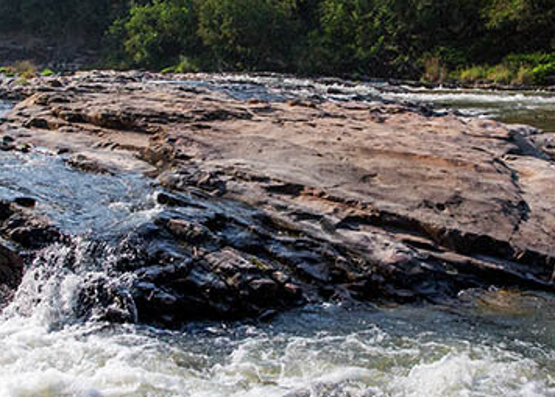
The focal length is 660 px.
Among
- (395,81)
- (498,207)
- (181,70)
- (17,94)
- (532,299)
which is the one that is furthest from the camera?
(181,70)

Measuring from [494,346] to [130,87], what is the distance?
40.4 ft

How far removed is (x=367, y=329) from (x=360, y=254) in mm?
1301

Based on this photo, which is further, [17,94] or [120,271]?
[17,94]

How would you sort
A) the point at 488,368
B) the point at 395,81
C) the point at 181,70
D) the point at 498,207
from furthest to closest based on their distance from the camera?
the point at 181,70 > the point at 395,81 > the point at 498,207 > the point at 488,368

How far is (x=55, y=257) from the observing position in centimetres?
705

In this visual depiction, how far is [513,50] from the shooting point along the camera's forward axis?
1520 inches

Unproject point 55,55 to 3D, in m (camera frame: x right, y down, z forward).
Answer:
(-21.71, -14.06, 63.91)

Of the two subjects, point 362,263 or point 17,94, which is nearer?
point 362,263

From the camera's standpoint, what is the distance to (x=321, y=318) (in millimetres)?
6425

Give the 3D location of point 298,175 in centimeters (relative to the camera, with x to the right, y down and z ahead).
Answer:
(29, -32, 884)

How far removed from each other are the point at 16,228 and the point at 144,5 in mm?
55595

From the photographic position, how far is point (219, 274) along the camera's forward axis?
680 centimetres

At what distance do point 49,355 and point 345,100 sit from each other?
11506mm

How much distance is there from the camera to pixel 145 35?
5108 cm

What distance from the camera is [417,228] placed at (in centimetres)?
773

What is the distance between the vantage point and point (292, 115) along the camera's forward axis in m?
12.4

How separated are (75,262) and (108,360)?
167cm

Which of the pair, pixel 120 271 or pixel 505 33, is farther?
pixel 505 33

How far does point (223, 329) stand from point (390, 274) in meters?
1.92

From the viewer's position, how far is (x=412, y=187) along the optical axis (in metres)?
8.54

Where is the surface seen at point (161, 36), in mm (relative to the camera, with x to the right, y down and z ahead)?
(-8905, -12479, 50051)

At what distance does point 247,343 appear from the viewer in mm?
5936
